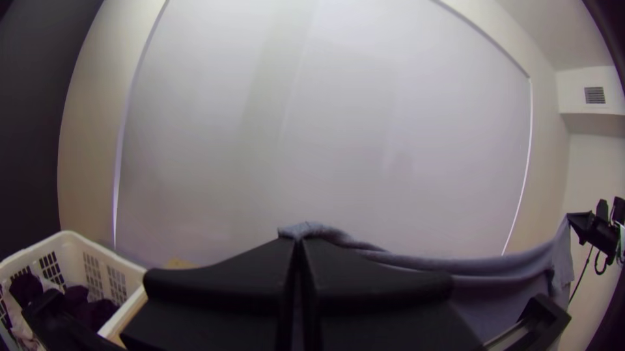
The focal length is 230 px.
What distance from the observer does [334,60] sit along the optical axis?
65.9 centimetres

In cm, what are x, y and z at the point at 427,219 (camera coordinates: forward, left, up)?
(72.7, -48.7, -14.8)

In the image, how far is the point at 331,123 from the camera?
683 millimetres

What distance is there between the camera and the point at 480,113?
2.239 feet

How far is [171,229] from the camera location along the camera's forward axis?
0.706 meters

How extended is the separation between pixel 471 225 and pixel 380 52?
79.4 cm

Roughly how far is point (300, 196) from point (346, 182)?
15.4cm

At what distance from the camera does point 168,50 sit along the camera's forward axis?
636mm

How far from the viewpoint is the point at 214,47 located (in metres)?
0.643

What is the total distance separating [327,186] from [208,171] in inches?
15.22

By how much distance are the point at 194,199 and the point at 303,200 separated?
36.3 cm

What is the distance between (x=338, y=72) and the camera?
26.15 inches

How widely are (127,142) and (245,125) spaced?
48.5cm

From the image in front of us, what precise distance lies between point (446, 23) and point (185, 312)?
1.148 metres

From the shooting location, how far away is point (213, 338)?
1.25 inches

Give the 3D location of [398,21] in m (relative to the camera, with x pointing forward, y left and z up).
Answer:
(0.636, -0.389, 0.610)

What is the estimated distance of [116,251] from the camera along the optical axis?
0.713m

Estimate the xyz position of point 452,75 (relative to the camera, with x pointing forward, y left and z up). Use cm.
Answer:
(66.3, -61.9, 41.8)
